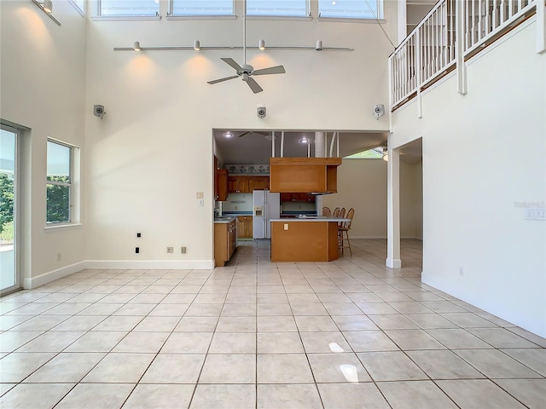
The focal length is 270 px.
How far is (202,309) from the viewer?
2955mm

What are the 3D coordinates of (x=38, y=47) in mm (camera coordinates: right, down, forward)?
(-3230, -2171, 3770)

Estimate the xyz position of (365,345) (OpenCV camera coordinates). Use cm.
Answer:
(74, 113, 219)

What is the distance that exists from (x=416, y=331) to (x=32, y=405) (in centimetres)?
277

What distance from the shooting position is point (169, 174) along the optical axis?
485 centimetres

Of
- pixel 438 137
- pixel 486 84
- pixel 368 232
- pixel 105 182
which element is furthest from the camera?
pixel 368 232

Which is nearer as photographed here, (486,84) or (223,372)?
(223,372)

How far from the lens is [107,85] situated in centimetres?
482

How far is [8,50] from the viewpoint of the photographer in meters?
3.31

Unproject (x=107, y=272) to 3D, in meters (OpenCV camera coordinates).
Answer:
(-2.80, 1.14, 4.61)

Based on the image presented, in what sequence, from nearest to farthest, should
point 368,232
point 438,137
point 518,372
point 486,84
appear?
1. point 518,372
2. point 486,84
3. point 438,137
4. point 368,232

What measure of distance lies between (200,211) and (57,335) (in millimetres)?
2772

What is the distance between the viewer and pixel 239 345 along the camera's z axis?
218 cm

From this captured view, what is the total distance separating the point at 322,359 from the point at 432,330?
116cm

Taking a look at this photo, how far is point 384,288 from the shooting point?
3723mm

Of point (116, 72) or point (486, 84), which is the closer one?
point (486, 84)

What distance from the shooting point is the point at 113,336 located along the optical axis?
92.0 inches

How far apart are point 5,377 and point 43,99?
3645 millimetres

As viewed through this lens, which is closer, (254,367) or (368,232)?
(254,367)

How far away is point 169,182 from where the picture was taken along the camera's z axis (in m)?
4.86

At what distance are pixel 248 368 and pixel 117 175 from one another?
427cm

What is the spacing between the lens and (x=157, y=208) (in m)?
4.86

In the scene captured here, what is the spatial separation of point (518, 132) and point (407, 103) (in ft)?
7.16
